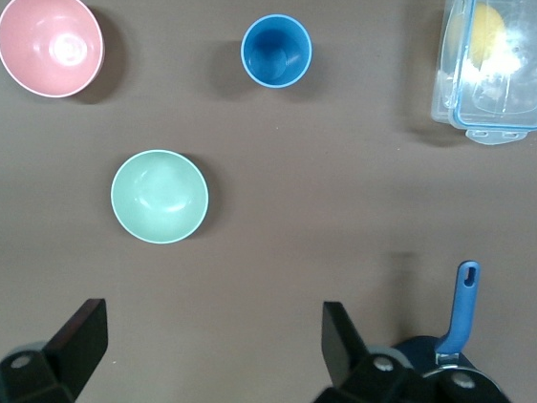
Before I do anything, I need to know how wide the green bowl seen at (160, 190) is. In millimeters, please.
The green bowl seen at (160, 190) is approximately 134 millimetres in width.

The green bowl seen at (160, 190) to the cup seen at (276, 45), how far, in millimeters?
The estimated distance from the cup seen at (276, 45) to the green bowl seen at (160, 190) is 273 millimetres.

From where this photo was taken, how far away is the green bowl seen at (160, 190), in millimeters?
The distance from the camera to the green bowl seen at (160, 190) comes out to 564 millimetres.

